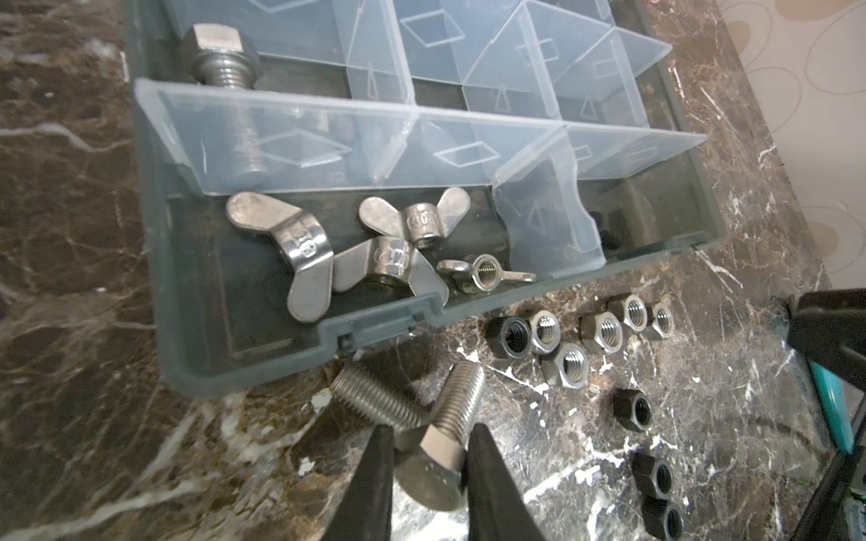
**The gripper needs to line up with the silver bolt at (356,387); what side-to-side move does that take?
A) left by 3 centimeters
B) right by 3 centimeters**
A

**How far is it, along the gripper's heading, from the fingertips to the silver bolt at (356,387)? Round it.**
3 centimeters

